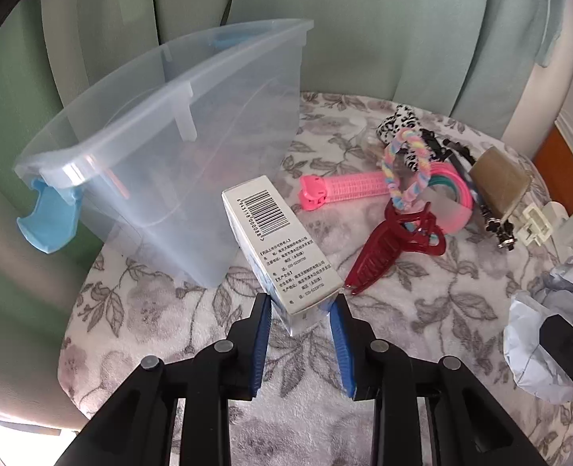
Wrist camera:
**Question:** Could you check if point 387,229 is closer to the camera than 14 in? True or false?
**Answer:** true

**Question:** Which is farther out, point 358,343 or point 479,369? Reply in plain English.
**Answer:** From the camera's viewpoint, the farther of point 358,343 and point 479,369 is point 479,369.

**Question:** How far away from the viewer does point 315,442 sit? Measure in inches. Reply in plain English.
**Answer:** The photo places point 315,442 at a depth of 5.2 in.

**Question:** Measure point 358,343 to point 432,258, straight line. Measure in inches. Reply in plain English.
**Answer:** The vector from point 358,343 to point 432,258 has a length of 6.9 in.

**Question:** Say the depth of point 411,132. Measure in inches. Reply in plain English.
**Answer:** From the look of it, point 411,132 is 8.1 in from the camera.

